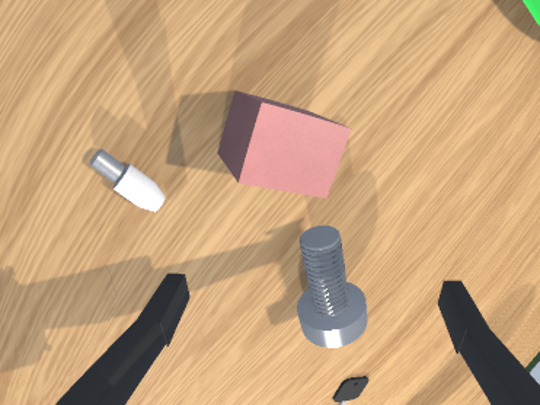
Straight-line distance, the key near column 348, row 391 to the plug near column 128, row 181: 23.6 centimeters.
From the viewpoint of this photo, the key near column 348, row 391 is 25.9 centimeters away.
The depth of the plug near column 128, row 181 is 13.4 centimeters.
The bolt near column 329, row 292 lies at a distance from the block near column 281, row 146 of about 8.5 centimeters.
